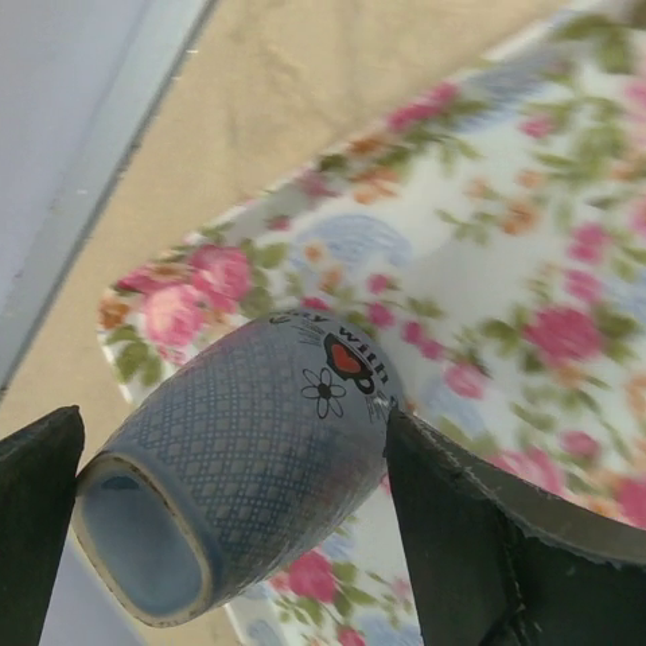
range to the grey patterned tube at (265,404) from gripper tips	1.1 centimetres
